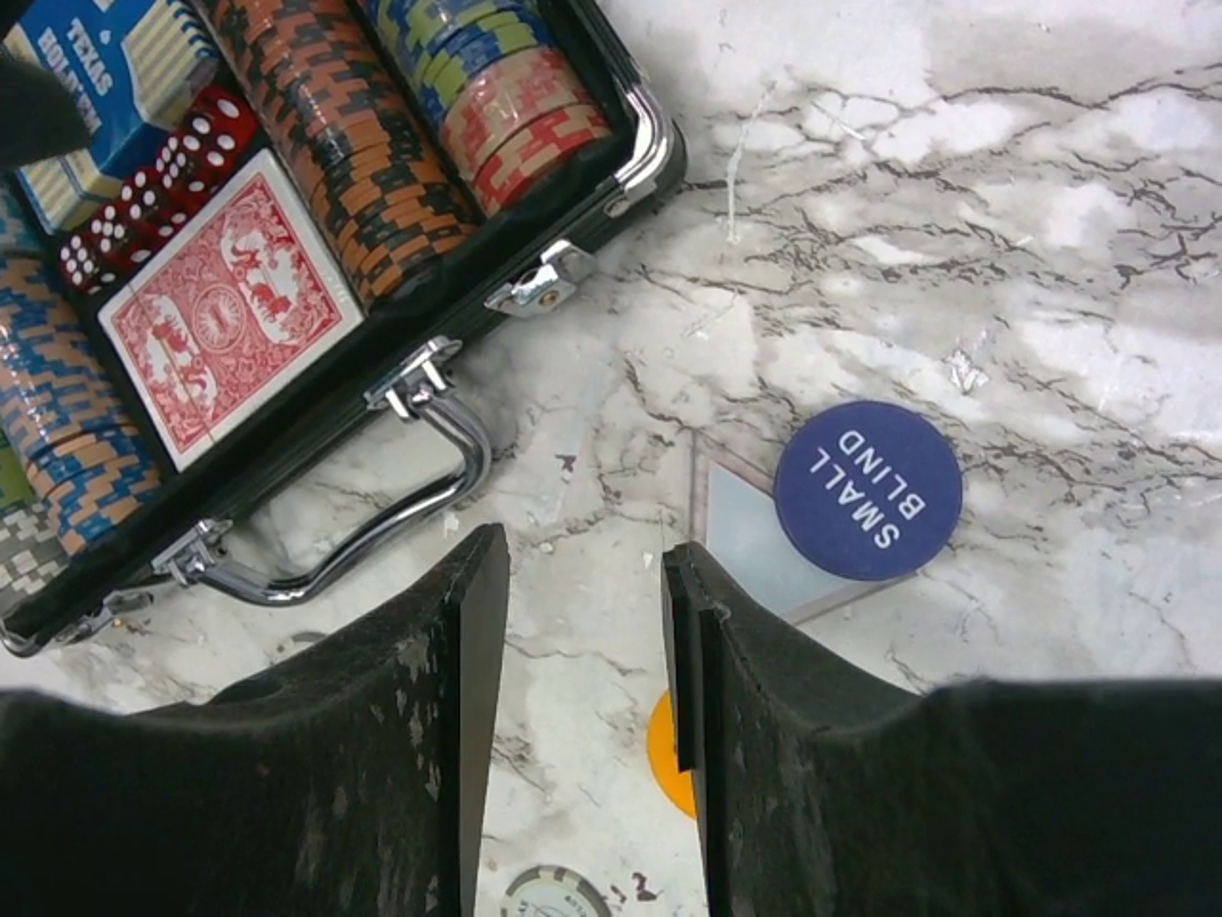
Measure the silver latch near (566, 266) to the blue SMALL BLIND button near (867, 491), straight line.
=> about 100mm
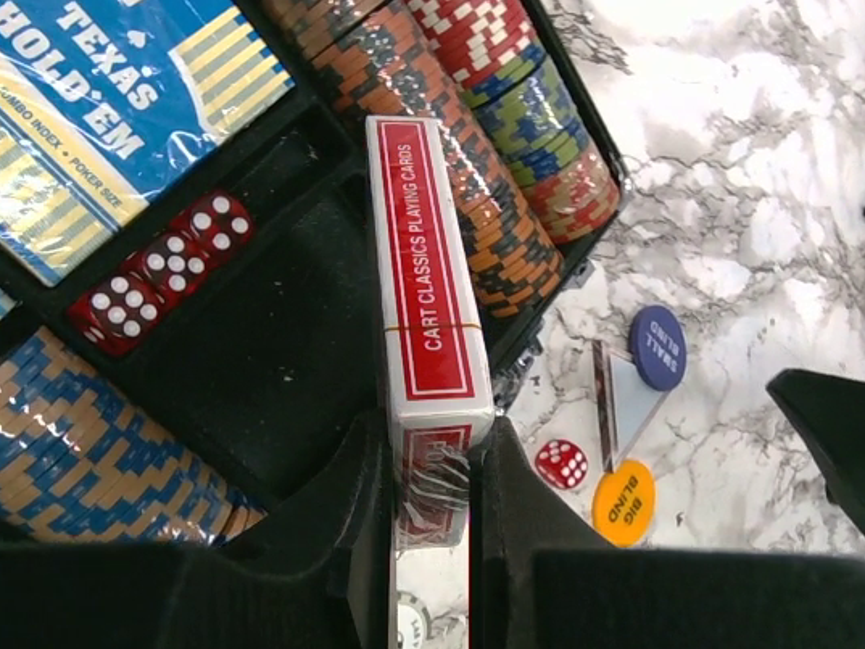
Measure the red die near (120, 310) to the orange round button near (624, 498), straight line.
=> about 265mm
